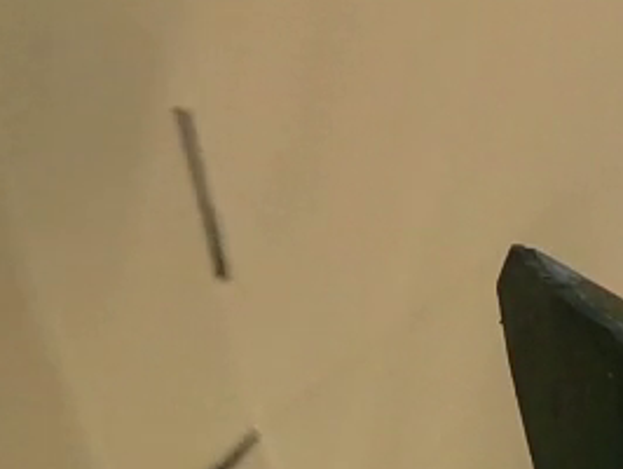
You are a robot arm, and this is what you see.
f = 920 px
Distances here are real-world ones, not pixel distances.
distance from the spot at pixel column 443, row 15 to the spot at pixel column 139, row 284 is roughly 15.8 cm
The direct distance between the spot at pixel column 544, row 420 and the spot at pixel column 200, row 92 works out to 17.5 cm.
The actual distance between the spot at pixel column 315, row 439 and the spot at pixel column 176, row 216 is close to 10.6 cm.
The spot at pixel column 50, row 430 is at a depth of 26.1 cm.
